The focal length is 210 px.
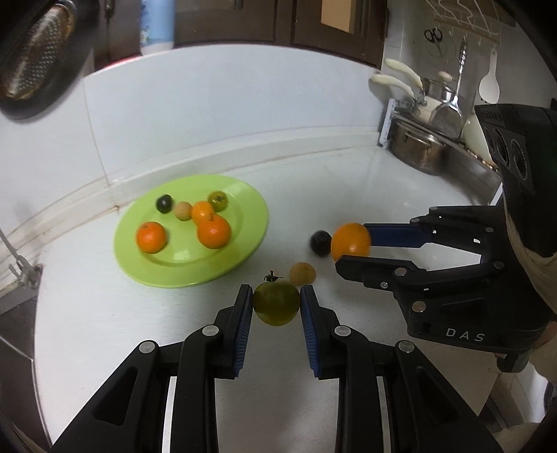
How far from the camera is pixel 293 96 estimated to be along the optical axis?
0.366m

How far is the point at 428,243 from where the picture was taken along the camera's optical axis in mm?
279

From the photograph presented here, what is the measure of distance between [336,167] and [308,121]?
124mm

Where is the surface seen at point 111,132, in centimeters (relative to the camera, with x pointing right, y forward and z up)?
(-26.2, 23.5, 16.4)

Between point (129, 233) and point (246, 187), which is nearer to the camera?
point (129, 233)

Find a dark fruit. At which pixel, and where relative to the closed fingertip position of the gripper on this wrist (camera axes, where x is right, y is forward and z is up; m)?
[320, 243], offset (0.052, 0.111, 0.027)

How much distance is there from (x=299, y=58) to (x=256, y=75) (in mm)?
100

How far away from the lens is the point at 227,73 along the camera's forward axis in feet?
0.904

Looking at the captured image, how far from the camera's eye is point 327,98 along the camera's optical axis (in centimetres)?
40.4

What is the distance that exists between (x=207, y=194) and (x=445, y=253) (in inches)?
15.71

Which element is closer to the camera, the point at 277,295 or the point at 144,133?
the point at 277,295

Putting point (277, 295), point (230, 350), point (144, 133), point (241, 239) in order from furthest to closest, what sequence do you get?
point (144, 133)
point (241, 239)
point (277, 295)
point (230, 350)

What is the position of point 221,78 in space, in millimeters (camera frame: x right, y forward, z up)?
(-90, 279, 263)

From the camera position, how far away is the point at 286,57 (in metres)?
0.297

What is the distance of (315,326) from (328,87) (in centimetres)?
48.7

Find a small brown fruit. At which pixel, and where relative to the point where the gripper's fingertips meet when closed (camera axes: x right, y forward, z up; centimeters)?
[303, 273], offset (2.7, 8.1, -0.3)

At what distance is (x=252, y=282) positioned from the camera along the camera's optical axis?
22.5cm

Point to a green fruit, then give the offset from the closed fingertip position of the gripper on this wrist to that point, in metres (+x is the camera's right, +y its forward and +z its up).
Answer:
(276,302), offset (0.001, -0.017, -0.002)

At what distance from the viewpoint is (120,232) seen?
239mm

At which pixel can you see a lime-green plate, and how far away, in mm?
(243,194), 310 mm

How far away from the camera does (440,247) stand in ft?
0.903
